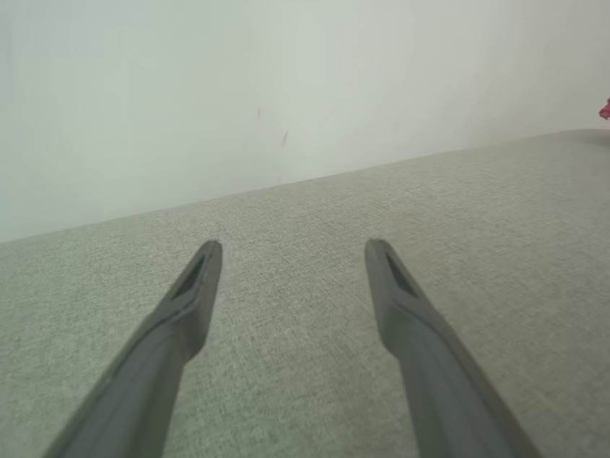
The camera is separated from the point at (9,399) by 109 mm.
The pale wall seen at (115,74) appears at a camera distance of 361 mm.
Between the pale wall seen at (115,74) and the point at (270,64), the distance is 177 mm.
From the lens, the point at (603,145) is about 386 mm away.
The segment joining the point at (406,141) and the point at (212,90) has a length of 320 mm.
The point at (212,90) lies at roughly 413 mm from the camera.
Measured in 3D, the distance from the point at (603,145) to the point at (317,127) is 330 mm.
